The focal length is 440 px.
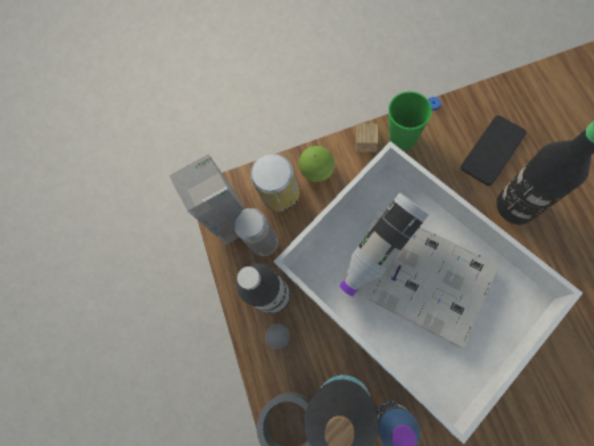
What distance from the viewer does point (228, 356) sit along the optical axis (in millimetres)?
1610

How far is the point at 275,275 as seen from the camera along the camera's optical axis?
67.0 cm

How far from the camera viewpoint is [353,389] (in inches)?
20.65

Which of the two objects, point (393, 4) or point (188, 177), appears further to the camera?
point (393, 4)

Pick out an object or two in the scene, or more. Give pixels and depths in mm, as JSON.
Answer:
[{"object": "box", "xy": [208, 197], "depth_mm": 651}, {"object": "ball", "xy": [277, 336], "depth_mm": 746}, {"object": "can", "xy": [256, 231], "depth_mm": 706}]

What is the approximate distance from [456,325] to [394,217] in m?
0.216

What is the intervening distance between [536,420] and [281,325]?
443mm

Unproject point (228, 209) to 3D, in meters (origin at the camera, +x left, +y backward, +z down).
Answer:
(0.108, -0.713, -0.022)

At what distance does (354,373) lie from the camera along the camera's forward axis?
0.755 meters

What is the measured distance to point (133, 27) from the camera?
2084 mm

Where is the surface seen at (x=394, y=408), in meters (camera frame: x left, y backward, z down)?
(-0.143, -0.641, 0.271)

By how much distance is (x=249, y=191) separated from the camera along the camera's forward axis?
2.862 ft

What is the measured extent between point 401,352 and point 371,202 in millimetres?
276

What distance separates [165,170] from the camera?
1.852 m

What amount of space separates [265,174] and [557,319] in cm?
52.4

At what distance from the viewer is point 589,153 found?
55.1 centimetres
